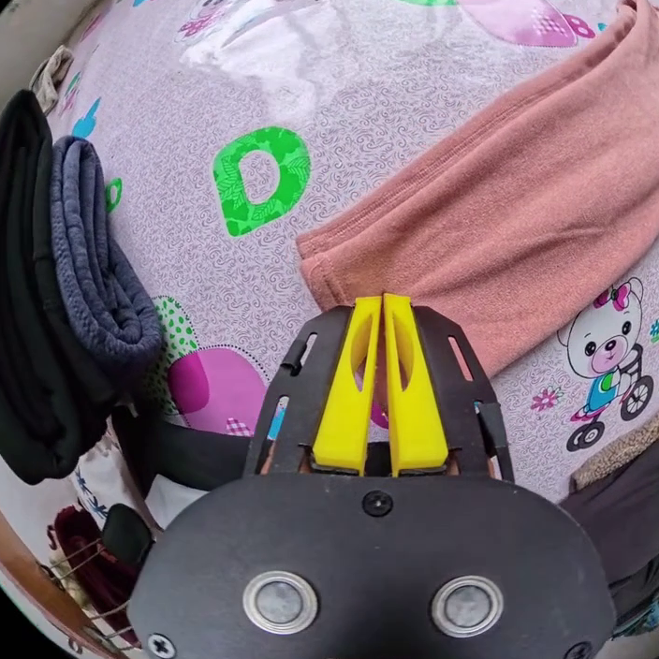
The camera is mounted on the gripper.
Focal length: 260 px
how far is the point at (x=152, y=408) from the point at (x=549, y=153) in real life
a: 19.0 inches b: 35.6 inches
a
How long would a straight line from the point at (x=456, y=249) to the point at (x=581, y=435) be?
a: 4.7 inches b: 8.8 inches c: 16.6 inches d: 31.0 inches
b
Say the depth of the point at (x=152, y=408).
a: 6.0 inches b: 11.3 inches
b
